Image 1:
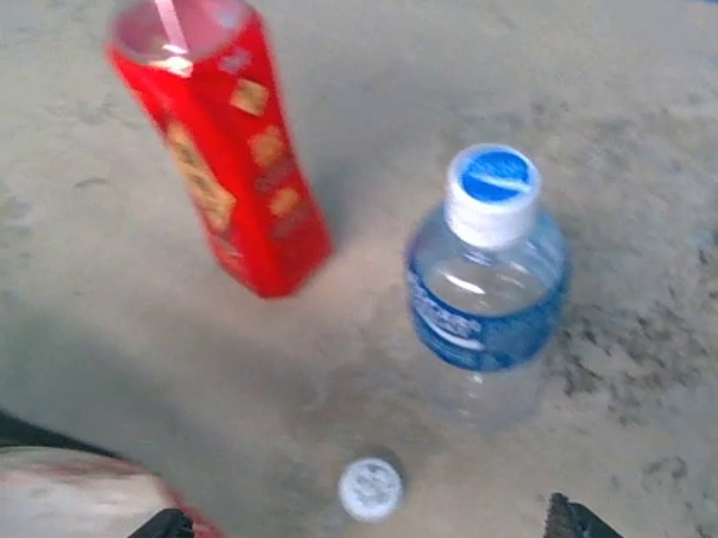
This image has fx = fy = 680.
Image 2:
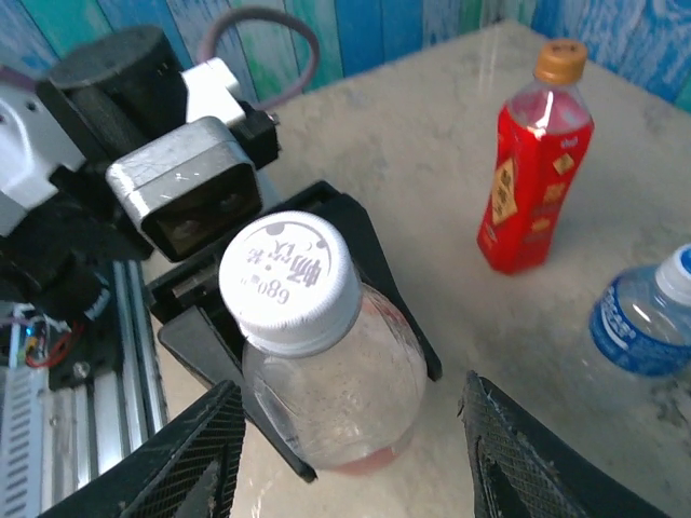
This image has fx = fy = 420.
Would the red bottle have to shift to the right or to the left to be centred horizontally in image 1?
right
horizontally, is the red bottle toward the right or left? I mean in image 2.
right
